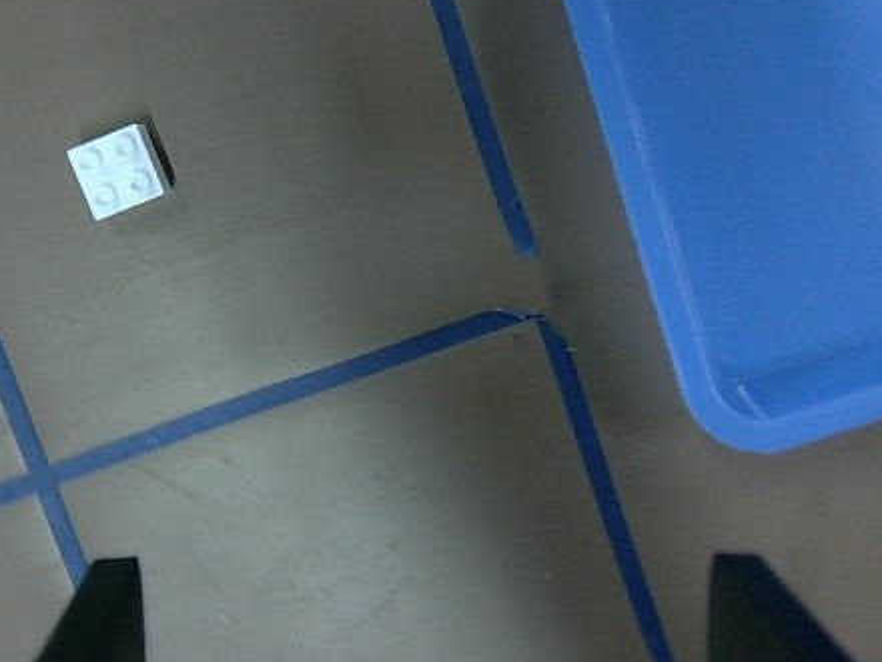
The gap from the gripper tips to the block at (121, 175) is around 27.8 cm.
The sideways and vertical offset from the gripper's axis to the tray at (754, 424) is 15.2 cm to the right and 4.8 cm down.
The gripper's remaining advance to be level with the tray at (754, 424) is 22.7 cm.
